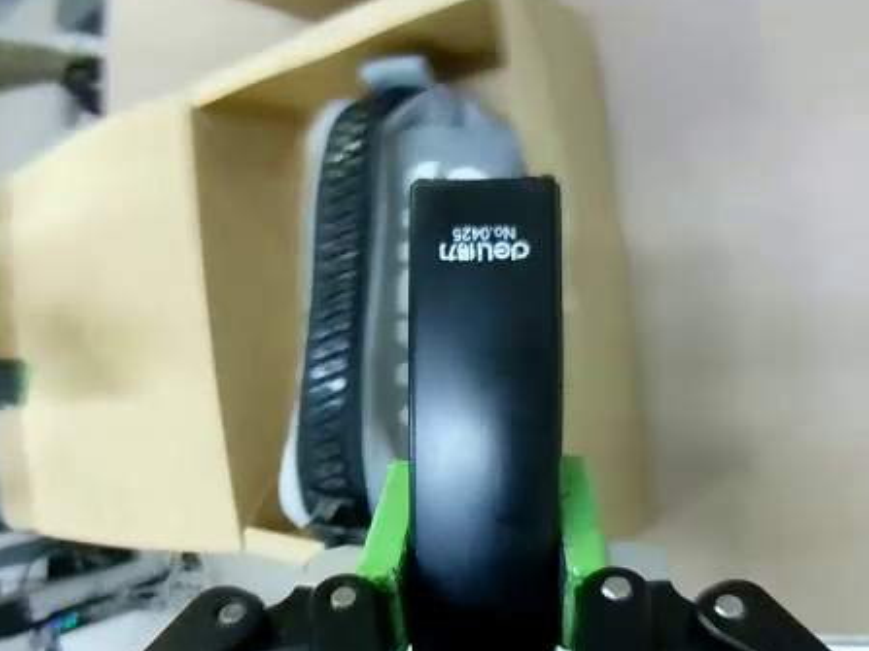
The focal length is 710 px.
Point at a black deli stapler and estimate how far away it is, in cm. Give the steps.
Pixel: (486, 376)
Edge pixels: (409, 461), (558, 461)
Apparent size = 558 - 409 = 149 px
True size ~ 2.5 cm
Depth = focal length * true size / apparent size = 710 * 2.5 / 149 = 11.9 cm
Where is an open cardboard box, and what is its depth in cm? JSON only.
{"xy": [102, 335], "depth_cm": 36.1}
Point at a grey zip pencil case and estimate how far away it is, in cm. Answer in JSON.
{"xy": [358, 276], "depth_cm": 27.1}
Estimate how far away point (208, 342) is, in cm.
33.2
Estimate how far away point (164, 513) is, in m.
0.349
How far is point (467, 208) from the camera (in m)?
0.122
